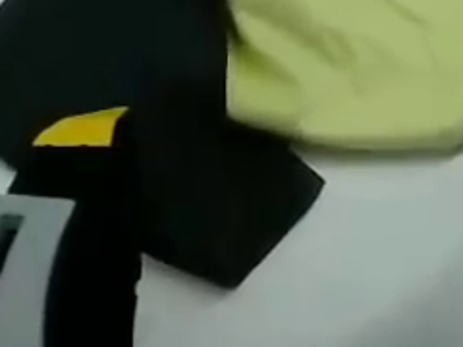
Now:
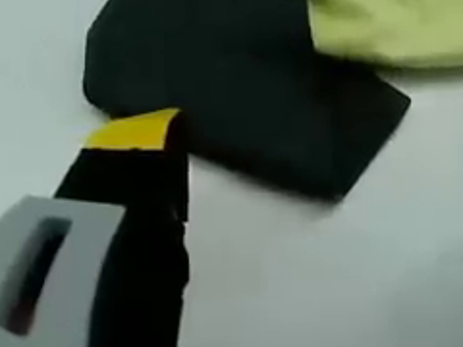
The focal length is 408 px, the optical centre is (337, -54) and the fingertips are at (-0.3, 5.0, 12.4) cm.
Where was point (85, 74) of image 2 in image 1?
out of view
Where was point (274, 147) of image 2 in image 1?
[170, 221]
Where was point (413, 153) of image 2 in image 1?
[323, 241]
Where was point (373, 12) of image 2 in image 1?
[297, 74]
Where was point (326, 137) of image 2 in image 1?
[230, 213]
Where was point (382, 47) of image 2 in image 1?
[301, 118]
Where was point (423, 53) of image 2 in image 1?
[345, 130]
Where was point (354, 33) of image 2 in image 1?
[272, 97]
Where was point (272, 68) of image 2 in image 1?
[181, 119]
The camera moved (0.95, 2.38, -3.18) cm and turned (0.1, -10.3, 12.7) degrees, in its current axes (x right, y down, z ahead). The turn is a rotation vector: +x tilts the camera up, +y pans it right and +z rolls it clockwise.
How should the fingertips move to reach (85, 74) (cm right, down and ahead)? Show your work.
Match in image 1: out of view, so can't triangulate
Depth by eye ~ 15.0 cm
Right of the camera ~ -11.2 cm
Down from the camera ~ 5.7 cm
Offset = (right, down, depth) - fingertips = (-11.2, 5.7, 15.0) - (-0.3, 5.0, 12.4) = (-10.9, 0.7, 2.6) cm
If I closed now, would that point be between the fingertips? no
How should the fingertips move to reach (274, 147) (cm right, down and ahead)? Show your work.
Match in image 1: (170, 221)
Lens distortion: too large to triangulate
Depth by eye ~ 14.7 cm
Right of the camera ~ -2.5 cm
Down from the camera ~ 8.0 cm
Offset = (right, down, depth) - fingertips = (-2.5, 8.0, 14.7) - (-0.3, 5.0, 12.4) = (-2.2, 3.0, 2.3) cm
If I closed now, would that point be between the fingertips? no
